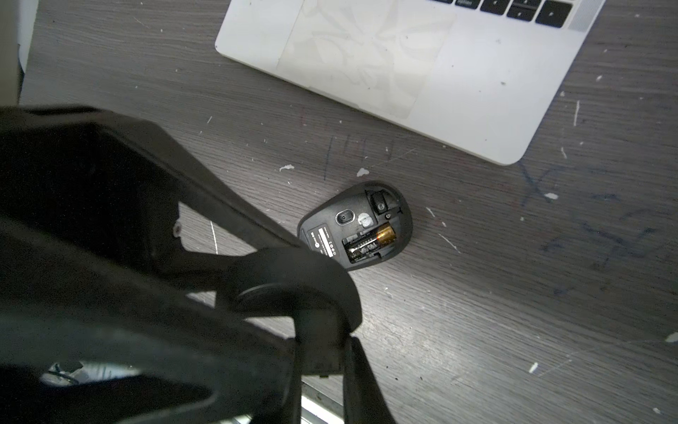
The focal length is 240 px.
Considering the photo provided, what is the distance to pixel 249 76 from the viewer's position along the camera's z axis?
253mm

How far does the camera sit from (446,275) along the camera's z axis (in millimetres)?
191

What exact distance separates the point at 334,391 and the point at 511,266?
0.179 meters

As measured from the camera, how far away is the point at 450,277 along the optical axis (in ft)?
0.625

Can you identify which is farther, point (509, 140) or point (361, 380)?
point (509, 140)

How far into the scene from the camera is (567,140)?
0.559 feet

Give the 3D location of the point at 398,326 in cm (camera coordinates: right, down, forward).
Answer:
(6.1, 8.9, 20.1)

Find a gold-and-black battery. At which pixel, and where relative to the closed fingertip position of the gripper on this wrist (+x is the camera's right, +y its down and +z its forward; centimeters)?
(370, 241), offset (3.3, -3.1, 8.6)

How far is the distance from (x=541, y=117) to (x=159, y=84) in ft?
1.276

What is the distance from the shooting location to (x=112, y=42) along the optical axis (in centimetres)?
32.1

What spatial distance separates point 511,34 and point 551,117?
0.214 feet

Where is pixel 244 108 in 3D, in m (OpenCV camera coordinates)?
(-0.088, -0.105, 0.254)

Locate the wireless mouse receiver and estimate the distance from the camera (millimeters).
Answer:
[379,203], 178 millimeters

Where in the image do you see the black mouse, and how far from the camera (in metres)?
(354, 225), 0.184 metres

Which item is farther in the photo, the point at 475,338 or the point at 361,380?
the point at 475,338

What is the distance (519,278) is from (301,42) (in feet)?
0.875

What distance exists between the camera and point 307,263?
0.079m

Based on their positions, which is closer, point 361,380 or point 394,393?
point 361,380

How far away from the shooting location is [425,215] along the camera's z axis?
0.197 m

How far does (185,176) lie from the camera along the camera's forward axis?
8.0 centimetres
